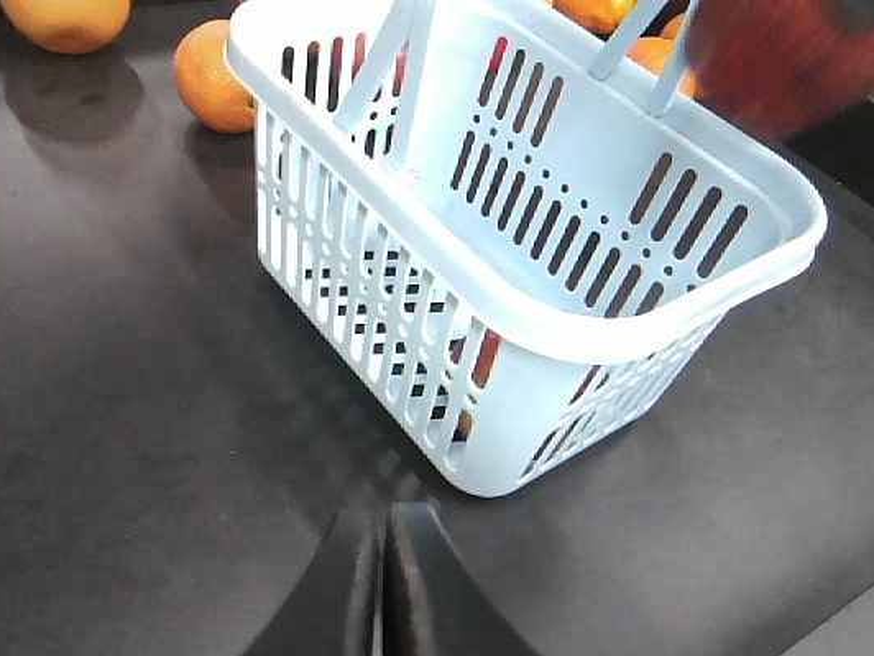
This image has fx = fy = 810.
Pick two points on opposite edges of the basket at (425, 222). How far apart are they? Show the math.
Real size ≈ 23.0 cm
Edges: (308, 316), (630, 60)
Apparent size = √((630 − 308)² + (316 − 60)²) = 411 px
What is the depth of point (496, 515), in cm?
43.4
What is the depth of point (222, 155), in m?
0.61
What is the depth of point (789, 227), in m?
0.39
